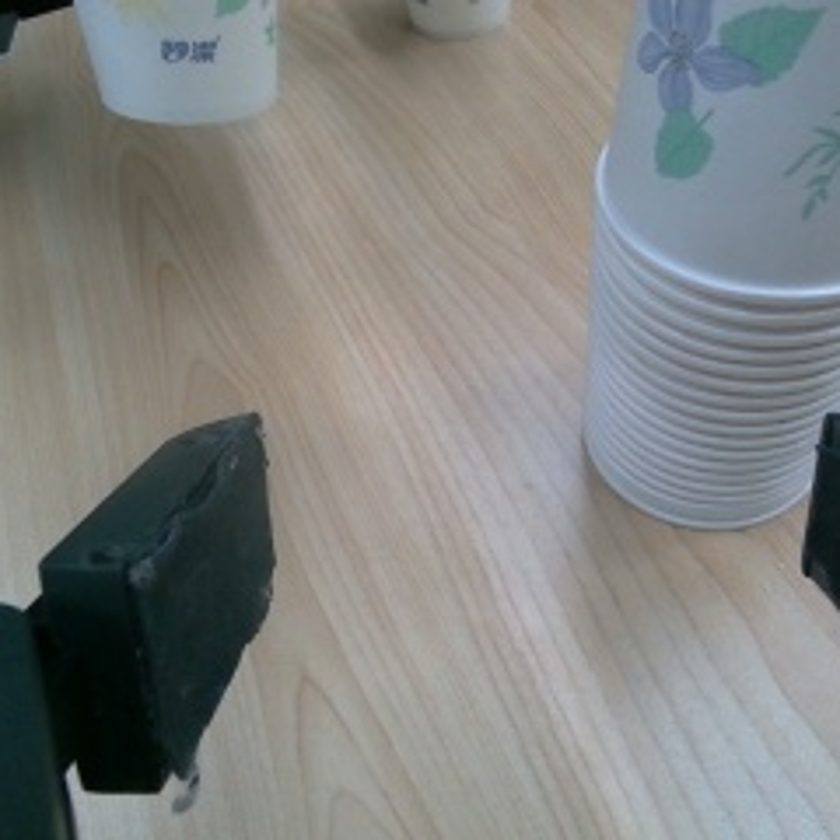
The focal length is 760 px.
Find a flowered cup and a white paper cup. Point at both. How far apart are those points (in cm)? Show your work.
Flowered cup: at (796, 113), depth ~ 11.9 cm
White paper cup: at (183, 54), depth ~ 21.4 cm
Offset across the image ~ 14.4 cm
Depth offset = 21.4 - 11.9 = 9.5 cm
Total distance = sqrt(offset across the image**2 + depth offset**2) = sqrt(14.4**2 + 9.5**2) = 17.3 cm
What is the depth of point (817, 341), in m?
0.15
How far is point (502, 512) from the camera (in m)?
0.23
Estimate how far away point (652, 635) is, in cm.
20.3
